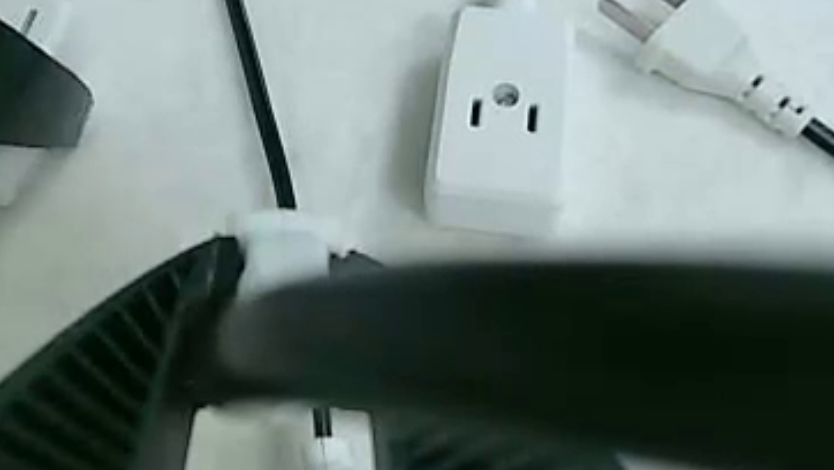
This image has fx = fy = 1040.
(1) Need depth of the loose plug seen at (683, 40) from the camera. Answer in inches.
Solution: 8.8
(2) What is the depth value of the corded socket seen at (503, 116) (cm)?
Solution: 21.9
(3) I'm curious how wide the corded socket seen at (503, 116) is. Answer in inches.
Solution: 1.0
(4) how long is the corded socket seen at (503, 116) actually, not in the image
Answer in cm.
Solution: 5.1
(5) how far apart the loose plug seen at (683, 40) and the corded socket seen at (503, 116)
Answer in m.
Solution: 0.043
